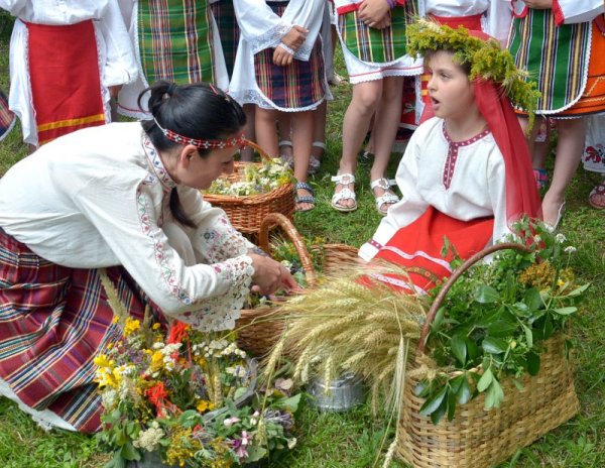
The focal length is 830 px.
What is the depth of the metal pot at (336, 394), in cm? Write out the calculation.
Edge pixels: (309, 398), (366, 389)
Actual span ≈ 20.8 cm
Apparent span = √((366 - 309)² + (398 - 389)²) = 58 px
Depth = focal length · actual span / apparent span = 830 · 20.8 / 58 = 297.7 cm
